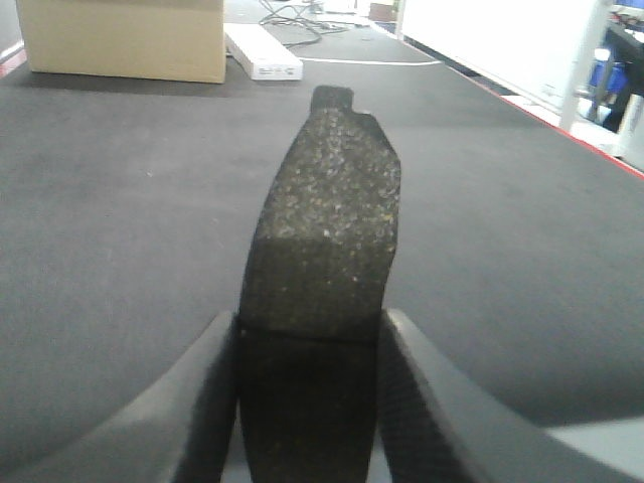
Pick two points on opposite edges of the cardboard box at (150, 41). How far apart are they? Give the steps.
True span ≈ 44.3 cm
Opposite edges: (24, 41), (223, 41)
Span in the image = 223 - 24 = 199 px
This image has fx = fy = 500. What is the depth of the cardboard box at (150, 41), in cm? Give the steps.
Depth = focal length * true span / span in the image = 500 * 44.3 / 199 = 111.3 cm
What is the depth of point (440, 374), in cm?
9.3
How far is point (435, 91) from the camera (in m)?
1.364
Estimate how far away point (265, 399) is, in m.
0.125
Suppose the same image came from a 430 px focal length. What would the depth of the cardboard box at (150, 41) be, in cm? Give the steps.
Depth = focal length * true span / span in the image = 430 * 44.3 / 199 = 95.7 cm
